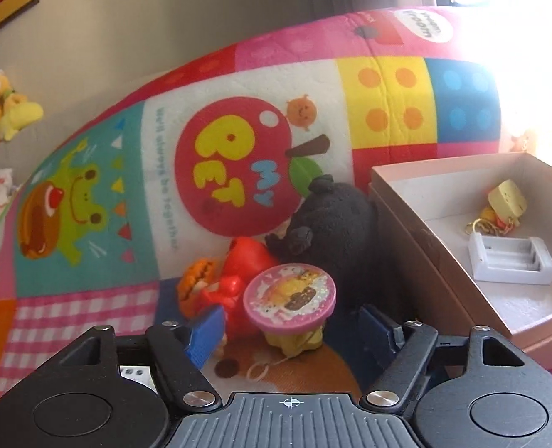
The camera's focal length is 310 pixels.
The surface at (x=147, y=180) has a depth from the camera of 27 centimeters.
The Euclidean distance from the surface at (x=76, y=37) to the surface at (x=147, y=180) measures 104 centimeters.
Comparing how far the pink-lidded cup at (x=290, y=296) and the surface at (x=70, y=119) are from the camera, the nearer is the pink-lidded cup at (x=290, y=296).
The estimated depth of the surface at (x=541, y=337) from the camera is 10 centimeters.
The distance from the camera to the surface at (x=287, y=185) comes out to 28 centimeters.
In camera coordinates, the surface at (x=273, y=62) has a depth of 28 centimeters.
